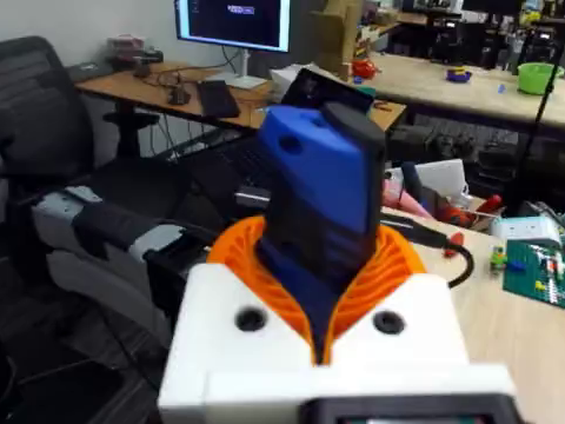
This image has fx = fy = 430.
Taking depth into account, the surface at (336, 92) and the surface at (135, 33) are 1.97 m apart.
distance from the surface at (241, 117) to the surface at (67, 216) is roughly 1.23 m
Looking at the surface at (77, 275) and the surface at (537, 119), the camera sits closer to the surface at (77, 275).
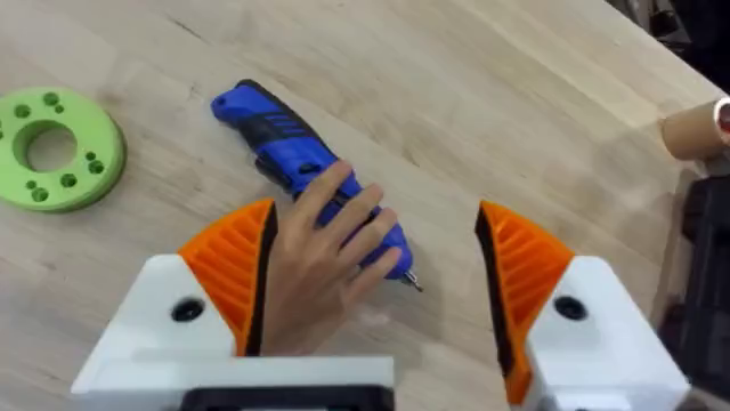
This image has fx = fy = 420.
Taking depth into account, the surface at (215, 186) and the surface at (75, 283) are 0.12 m apart.
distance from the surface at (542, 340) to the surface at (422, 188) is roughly 0.26 m
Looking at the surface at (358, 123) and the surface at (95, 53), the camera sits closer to the surface at (95, 53).
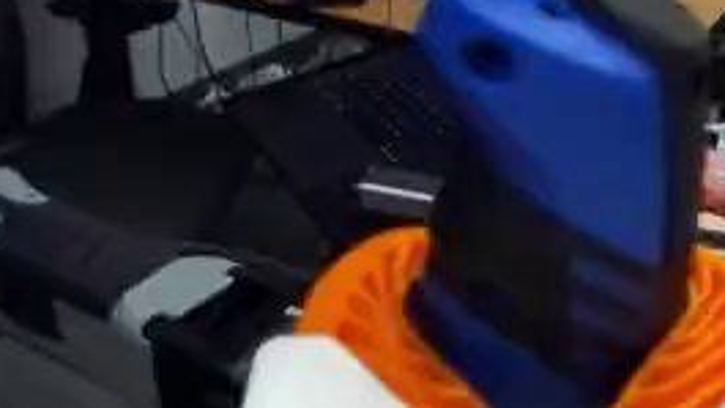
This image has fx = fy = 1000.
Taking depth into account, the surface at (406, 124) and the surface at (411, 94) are 0.07 m apart.
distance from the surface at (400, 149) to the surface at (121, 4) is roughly 1.20 m
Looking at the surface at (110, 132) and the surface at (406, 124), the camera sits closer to the surface at (406, 124).
